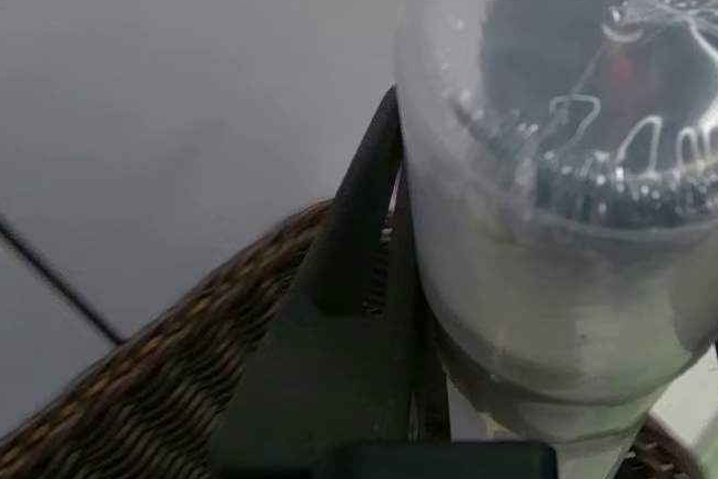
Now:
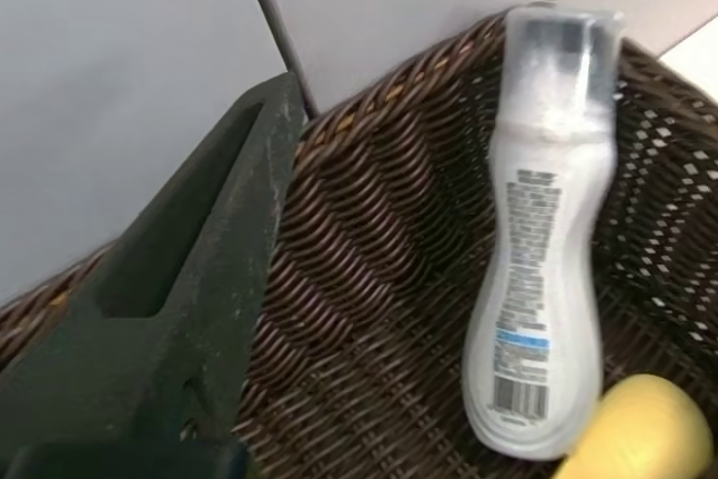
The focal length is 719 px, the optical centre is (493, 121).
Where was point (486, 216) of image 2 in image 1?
hidden
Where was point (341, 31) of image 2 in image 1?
[136, 259]
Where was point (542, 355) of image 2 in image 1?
out of view
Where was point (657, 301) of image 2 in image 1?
hidden
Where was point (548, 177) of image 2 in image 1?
hidden
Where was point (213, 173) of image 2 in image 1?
on the gripper
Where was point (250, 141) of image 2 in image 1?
on the gripper
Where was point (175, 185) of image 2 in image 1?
on the gripper
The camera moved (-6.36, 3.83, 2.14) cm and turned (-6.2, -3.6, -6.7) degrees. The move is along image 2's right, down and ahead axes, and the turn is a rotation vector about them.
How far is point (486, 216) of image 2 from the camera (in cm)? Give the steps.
In image 1: hidden, so can't triangulate
Depth by eye ≈ 32.4 cm
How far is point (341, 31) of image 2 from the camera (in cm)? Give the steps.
In image 1: (136, 259)
Lens distortion: small
With the camera's turn undone = (136, 259) rotated by (6.2, 3.6, 6.7) degrees = (186, 139)
Shift in x = 186 − 341 = -155 px
Pixels from centre = 186 − 493 = -307 px
Depth = (focal length × move right − pixels from centre × move ahead) / shift = (719 × (-6.36) − (-307) × 2.14) / (-155) = (-4572.84 − (-656.98)) / (-155) = -3915.86 / (-155) = 25.3 cm
